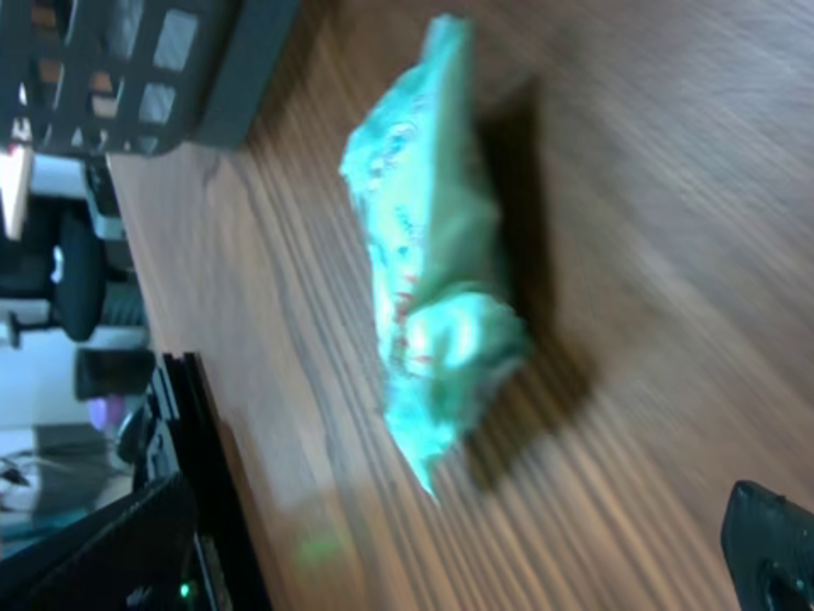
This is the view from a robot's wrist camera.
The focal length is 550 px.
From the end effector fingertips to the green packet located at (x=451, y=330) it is 5.3 centimeters.
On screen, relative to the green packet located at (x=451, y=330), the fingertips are lower.
